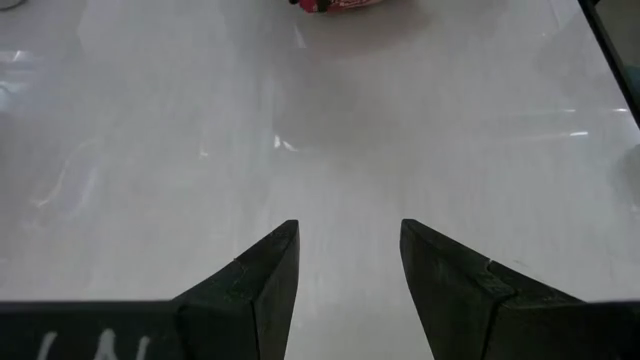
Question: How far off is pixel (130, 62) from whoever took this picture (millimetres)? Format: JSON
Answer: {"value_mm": 317}

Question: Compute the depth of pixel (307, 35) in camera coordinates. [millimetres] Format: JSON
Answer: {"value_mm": 322}

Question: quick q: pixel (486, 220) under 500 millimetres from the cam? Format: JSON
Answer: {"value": true}

